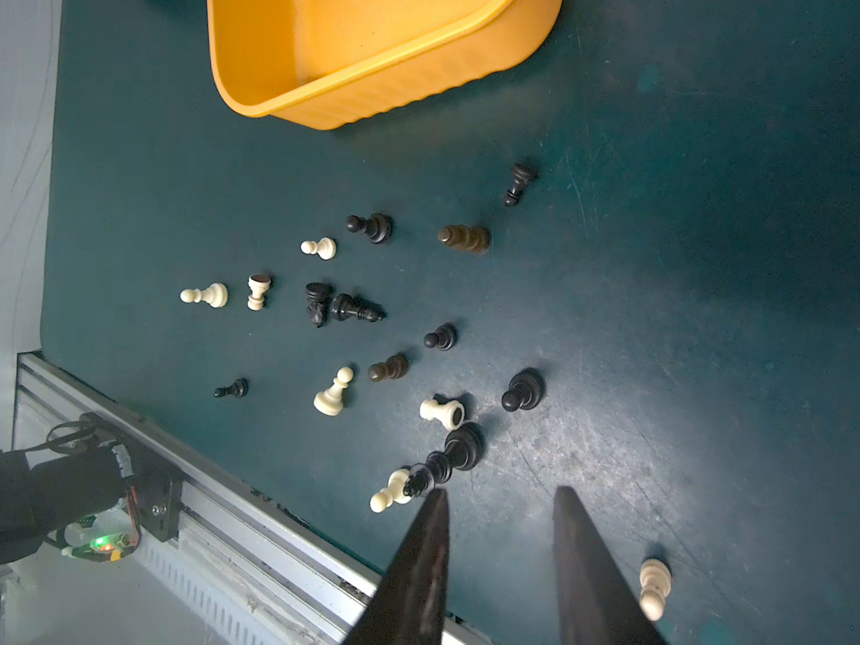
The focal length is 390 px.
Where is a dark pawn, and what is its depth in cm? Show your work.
Pixel: (375, 227)
Edge pixels: (347, 228), (390, 228)
Size in the image = 390 - 347 = 43 px
Actual size ~ 3.1 cm
Depth = focal length * actual size / size in the image = 390 * 3.1 / 43 = 28.1 cm
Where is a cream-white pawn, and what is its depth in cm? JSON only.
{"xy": [330, 399], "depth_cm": 29.6}
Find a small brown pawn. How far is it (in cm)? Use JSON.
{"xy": [460, 236], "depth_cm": 23.3}
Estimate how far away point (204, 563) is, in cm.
37.4
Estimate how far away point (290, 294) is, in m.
0.334
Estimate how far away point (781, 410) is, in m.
0.191
